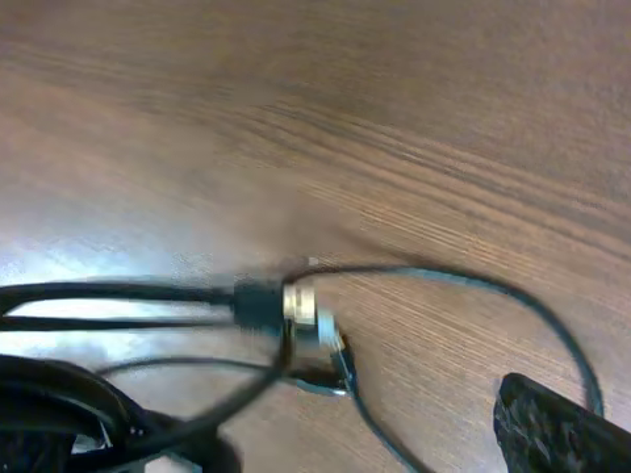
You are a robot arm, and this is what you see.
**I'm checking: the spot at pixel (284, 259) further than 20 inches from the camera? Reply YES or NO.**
NO

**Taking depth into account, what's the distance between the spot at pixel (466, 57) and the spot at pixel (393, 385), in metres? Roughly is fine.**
Estimated: 0.22 metres.

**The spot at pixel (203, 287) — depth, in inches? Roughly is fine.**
Around 13 inches.

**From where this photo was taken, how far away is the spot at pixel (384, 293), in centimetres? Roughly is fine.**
Close to 28 centimetres.

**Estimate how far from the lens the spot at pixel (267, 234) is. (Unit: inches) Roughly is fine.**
It's 12 inches away.

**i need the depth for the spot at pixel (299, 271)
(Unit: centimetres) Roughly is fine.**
It's about 30 centimetres away.

